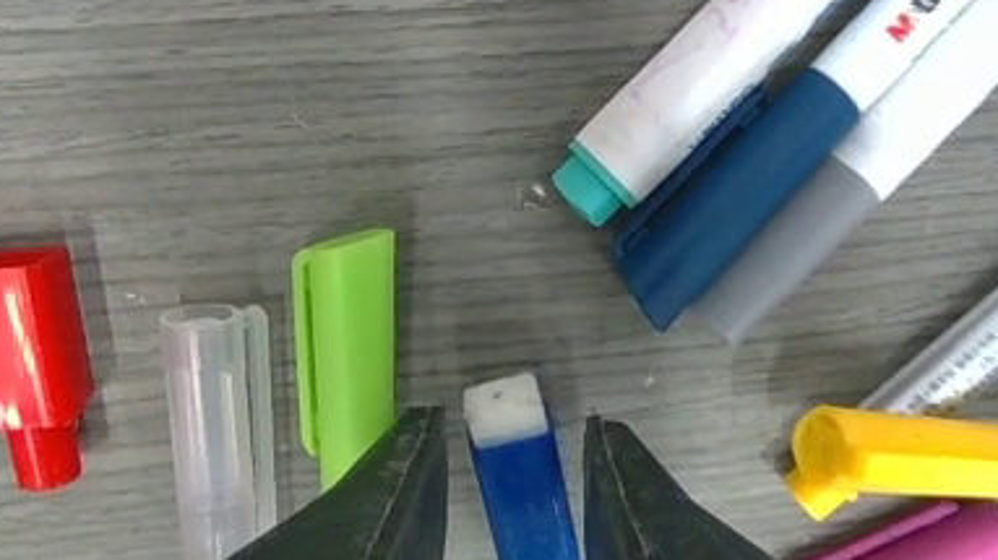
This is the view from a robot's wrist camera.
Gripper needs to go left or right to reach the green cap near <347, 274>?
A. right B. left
B
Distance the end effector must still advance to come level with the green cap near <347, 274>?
1.1 centimeters
